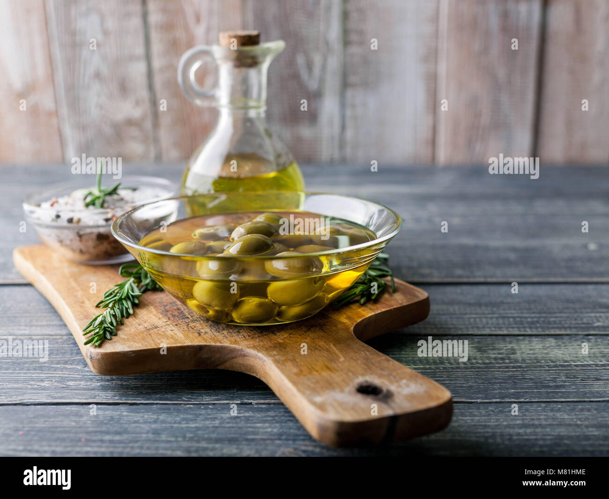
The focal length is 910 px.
What is the longest measurement of the glass bowl of olives at pixel [258, 249] in cm? A rough figure will do. Leave out the unit.
14
Looking at this picture, how long is the bowl rim at pixel [256, 256] in cm? A rough figure will do. Leave out the unit.
15
What is the longest dimension of the green olive at pixel [293, 265] in cm? A rough figure will do. Leave out the unit.
3
how far is the bowl rim at pixel [256, 256] from the green olive at pixel [293, 265] in real life
Answer in cm. A rough figure will do. Leave out the unit.
2
